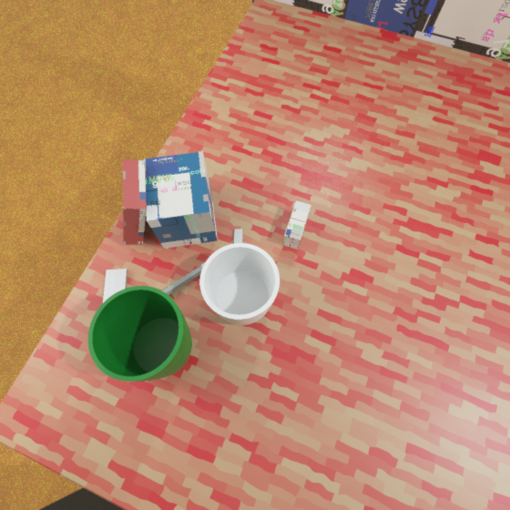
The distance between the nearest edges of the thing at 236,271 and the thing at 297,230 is 5.0 centimeters.
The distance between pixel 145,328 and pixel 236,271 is 14.1 centimeters.
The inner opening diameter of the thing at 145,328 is 8.8 centimeters.
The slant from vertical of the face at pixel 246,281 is 90 deg.
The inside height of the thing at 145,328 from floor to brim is 10.2 centimeters.
